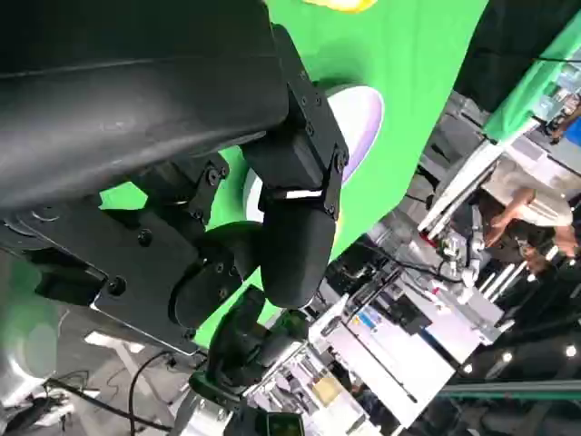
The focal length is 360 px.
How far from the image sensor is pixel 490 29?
808mm

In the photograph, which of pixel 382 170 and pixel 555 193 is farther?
pixel 555 193

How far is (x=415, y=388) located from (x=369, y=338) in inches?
24.09

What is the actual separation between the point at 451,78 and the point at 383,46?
0.966 feet

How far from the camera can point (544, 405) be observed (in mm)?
3484

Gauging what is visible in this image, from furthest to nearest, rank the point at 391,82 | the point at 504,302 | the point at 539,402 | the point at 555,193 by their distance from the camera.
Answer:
the point at 504,302 > the point at 539,402 > the point at 555,193 > the point at 391,82

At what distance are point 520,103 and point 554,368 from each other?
4195 mm

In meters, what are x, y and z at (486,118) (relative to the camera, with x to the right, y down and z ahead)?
(0.524, -0.279, 0.976)

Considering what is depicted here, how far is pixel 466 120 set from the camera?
1037 millimetres

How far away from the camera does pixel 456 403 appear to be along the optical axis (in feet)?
15.18

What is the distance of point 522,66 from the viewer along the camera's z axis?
0.81 metres

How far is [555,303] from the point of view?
421.4 cm

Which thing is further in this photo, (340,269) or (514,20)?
(340,269)

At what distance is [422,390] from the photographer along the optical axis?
3340mm

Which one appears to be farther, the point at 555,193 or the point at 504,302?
the point at 504,302

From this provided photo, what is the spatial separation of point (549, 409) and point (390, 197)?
384.6 cm

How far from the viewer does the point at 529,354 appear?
4.20 m

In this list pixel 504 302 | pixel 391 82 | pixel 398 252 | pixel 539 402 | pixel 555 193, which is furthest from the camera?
pixel 504 302

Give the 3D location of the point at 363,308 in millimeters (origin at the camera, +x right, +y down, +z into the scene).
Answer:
(640, 838, 3362)

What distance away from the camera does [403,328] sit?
3.24 meters

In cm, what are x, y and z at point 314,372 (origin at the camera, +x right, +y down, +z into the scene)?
(10.0, 80.5, 186.4)

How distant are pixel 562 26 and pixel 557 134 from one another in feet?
1.12

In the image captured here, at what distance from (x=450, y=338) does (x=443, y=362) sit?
24.0cm
